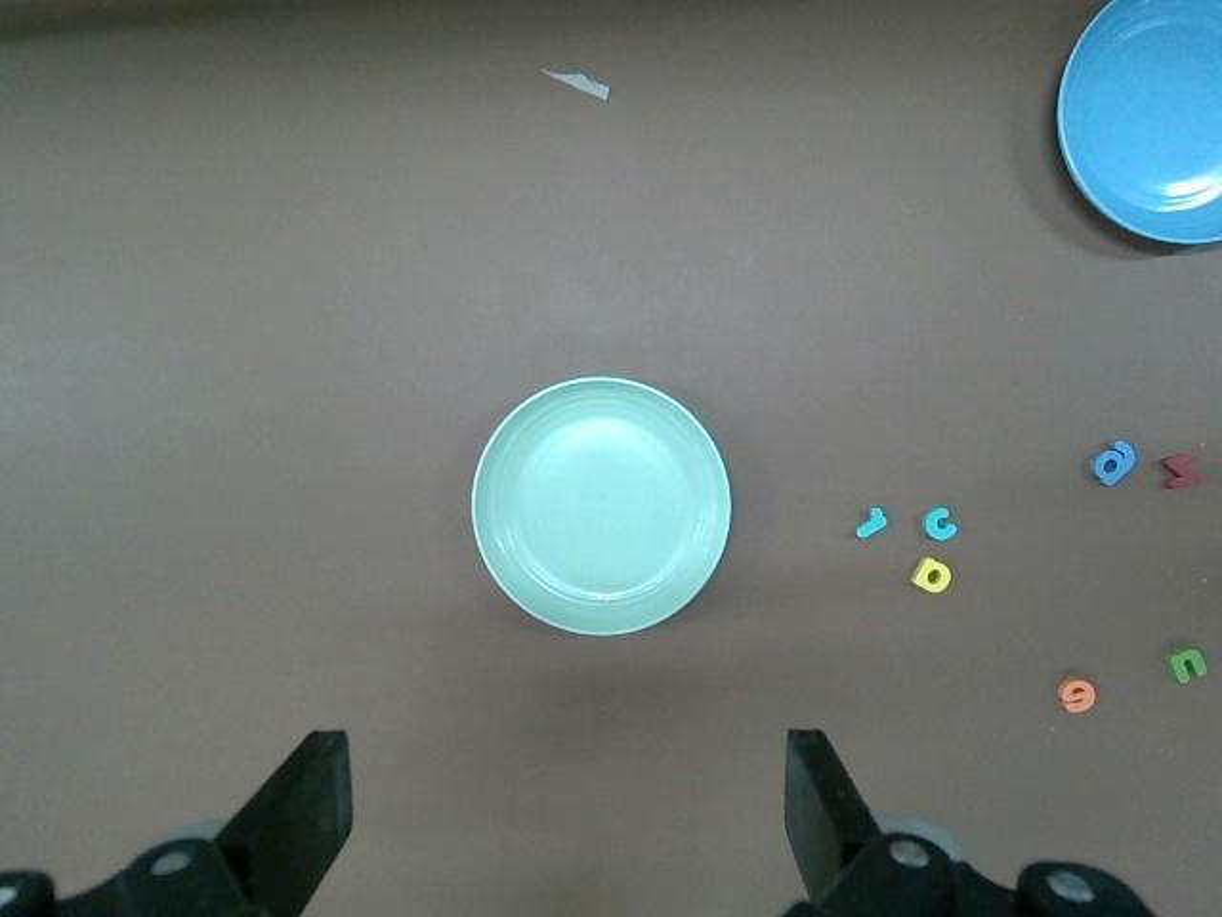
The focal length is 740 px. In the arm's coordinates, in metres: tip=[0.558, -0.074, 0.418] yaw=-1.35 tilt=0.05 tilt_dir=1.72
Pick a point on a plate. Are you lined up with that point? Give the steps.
Plate: at (600, 495)
Going straight down, the gripper lands at: (628, 500)
Offset right in the picture: about -0.022 m
Offset up in the picture: about 0.004 m
Picture right, in the arm's axes = (cos(yaw), sin(yaw)) = (cos(-1.35), sin(-1.35)) = (0.219, -0.976)
Picture up, in the arm's axes = (-sin(yaw), cos(yaw)) = (0.976, 0.219)
Move = offset right * picture right + offset up * picture up = -0.022 * (0.219, -0.976) + 0.004 * (0.976, 0.219) = (-0.001, 0.022) m
Goal = tip + move = (0.558, -0.074) + (-0.001, 0.022) = (0.557, -0.052) m
Distance to move = sqrt((-0.001)^2 + 0.022^2) = 0.022 m
Lined up (within 0.02 m)? 0.022 >= 0.02, so no
